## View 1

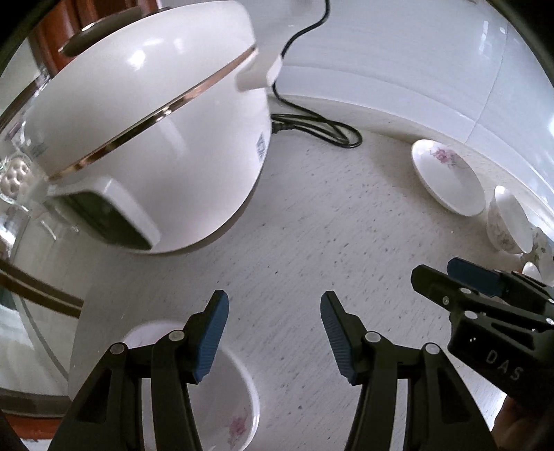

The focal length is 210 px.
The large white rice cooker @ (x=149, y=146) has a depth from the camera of four inches.
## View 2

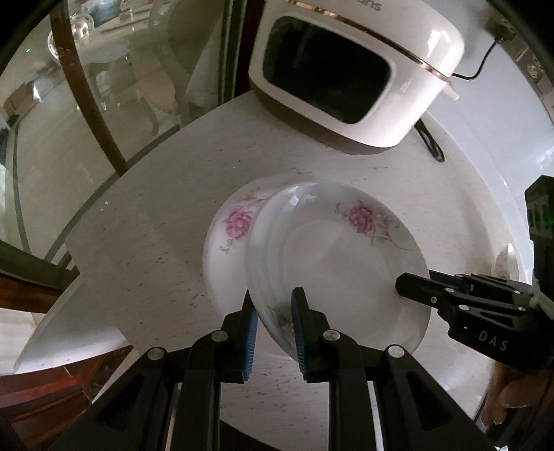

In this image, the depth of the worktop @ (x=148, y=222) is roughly six inches.
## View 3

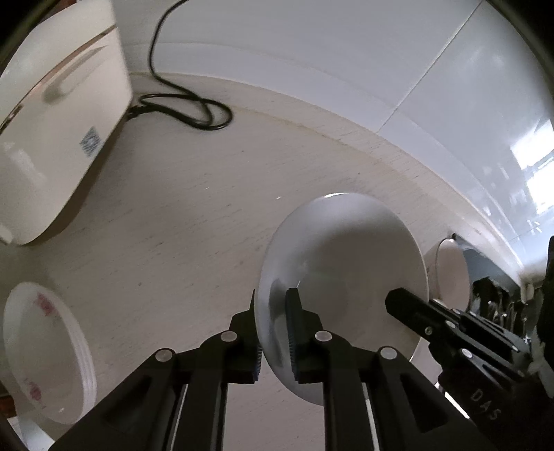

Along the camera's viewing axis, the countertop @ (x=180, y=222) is seven inches out.
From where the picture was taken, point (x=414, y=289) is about five inches away.
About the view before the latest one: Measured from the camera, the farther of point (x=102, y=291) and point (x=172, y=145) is point (x=172, y=145).
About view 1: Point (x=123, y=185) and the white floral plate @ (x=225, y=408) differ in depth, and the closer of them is point (x=123, y=185).
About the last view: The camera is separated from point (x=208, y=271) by seven inches.
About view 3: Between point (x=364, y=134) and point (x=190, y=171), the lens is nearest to point (x=190, y=171).
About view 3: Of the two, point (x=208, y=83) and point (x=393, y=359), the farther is point (x=208, y=83).
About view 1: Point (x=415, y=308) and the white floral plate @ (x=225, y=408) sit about eight inches from each other.
